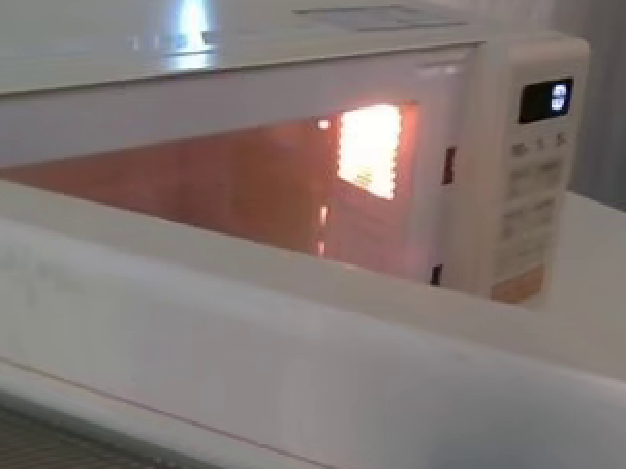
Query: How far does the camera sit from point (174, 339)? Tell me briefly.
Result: Maybe 7.7 inches.
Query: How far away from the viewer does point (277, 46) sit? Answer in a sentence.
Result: The camera is 15.7 inches from point (277, 46).
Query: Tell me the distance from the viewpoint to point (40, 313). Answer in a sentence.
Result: The camera is 8.2 inches from point (40, 313).
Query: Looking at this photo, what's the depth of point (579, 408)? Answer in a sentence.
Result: The camera is 6.6 inches from point (579, 408).
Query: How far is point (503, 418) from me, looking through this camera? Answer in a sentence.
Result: The depth is 6.8 inches.
